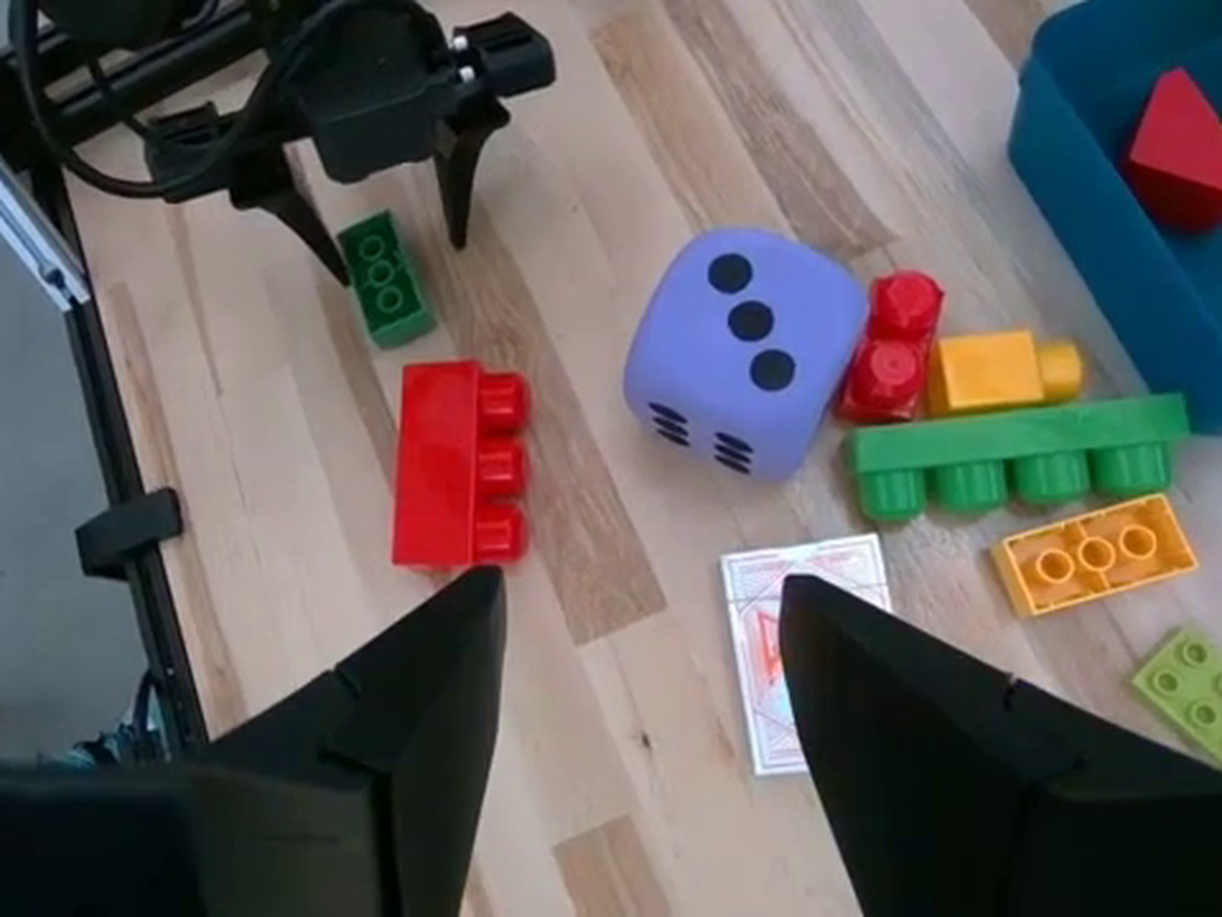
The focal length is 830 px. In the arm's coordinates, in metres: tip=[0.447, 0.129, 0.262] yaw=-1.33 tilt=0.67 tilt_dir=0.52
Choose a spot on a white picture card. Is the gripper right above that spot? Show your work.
White picture card: at (759, 658)
Spot straight below the gripper: (719, 670)
Offset right in the picture ≈ 0.017 m
Offset up in the picture ≈ 0.004 m
Picture right, in the arm's axes = (cos(yaw), sin(yaw)) = (cos(-1.33), sin(-1.33)) = (0.238, -0.971)
Picture up, in the arm's axes = (-sin(yaw), cos(yaw)) = (0.971, 0.238)
Move = offset right × picture right + offset up × picture up = 0.017 × (0.238, -0.971) + 0.004 × (0.971, 0.238) = (0.008, -0.016) m
Target = tip + move = (0.447, 0.129) + (0.008, -0.016) = (0.455, 0.113) m
Distance to move = √(0.008² + (-0.016)²) = 0.018 m
Lined up (within 0.02 m)? 0.018 < 0.02, so yes
